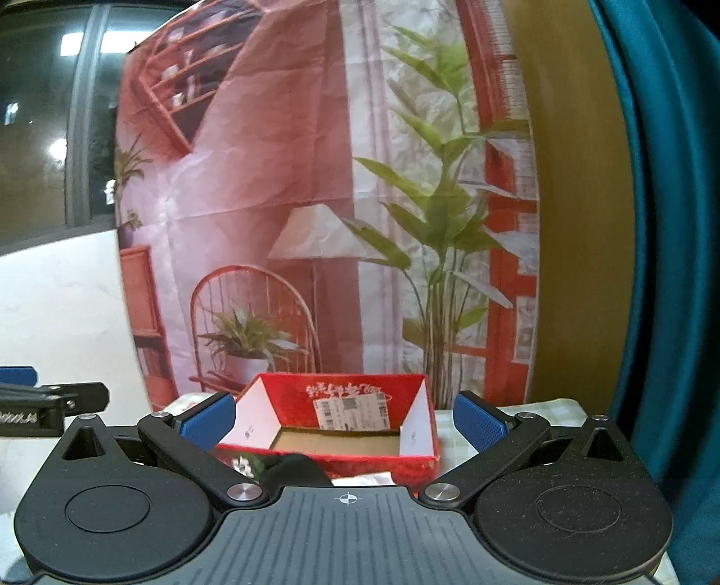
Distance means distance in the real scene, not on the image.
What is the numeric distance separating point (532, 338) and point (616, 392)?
0.952ft

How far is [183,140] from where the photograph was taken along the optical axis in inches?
30.72

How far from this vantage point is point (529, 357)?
660 mm

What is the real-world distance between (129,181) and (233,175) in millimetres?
452

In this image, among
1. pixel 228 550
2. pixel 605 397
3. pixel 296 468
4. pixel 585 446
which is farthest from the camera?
pixel 605 397

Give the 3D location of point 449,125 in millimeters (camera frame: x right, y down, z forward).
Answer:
(212, -389, 588)

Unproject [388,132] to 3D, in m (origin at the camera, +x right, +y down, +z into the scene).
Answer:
(0.089, -0.385, 0.631)

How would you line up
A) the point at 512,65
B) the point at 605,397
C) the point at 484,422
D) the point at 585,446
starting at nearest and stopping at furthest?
1. the point at 585,446
2. the point at 484,422
3. the point at 512,65
4. the point at 605,397

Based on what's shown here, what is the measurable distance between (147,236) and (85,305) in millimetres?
423

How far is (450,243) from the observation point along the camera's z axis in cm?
65.7

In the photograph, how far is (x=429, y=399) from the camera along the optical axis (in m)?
0.484

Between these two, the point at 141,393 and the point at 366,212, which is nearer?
the point at 366,212

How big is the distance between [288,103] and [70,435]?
2.654 ft

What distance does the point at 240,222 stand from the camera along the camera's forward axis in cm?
79.4

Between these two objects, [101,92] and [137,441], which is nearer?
[137,441]

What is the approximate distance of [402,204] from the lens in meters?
0.666

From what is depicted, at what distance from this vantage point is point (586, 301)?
59.9 centimetres

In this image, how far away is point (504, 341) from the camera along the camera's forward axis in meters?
0.669

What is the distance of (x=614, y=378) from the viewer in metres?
0.612

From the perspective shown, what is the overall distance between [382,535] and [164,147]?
1081 mm

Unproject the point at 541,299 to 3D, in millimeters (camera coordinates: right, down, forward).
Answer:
(414, -33, 627)

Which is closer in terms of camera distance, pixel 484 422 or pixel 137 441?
pixel 137 441

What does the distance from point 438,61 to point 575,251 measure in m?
0.502
